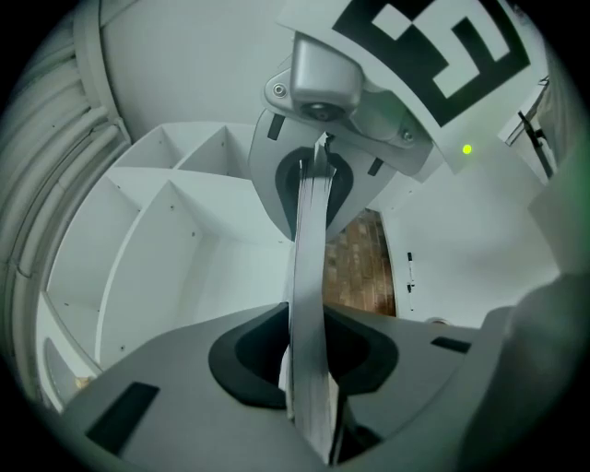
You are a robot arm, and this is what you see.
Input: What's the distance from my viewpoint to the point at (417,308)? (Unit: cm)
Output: About 40.0 centimetres.
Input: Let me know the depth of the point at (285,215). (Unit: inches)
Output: The depth is 4.8 inches.
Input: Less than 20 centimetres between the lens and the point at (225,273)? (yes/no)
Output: no
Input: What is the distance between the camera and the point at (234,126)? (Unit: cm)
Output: Around 37.0 centimetres.
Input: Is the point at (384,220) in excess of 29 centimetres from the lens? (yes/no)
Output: yes
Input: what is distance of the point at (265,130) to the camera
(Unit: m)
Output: Roughly 0.085 metres.
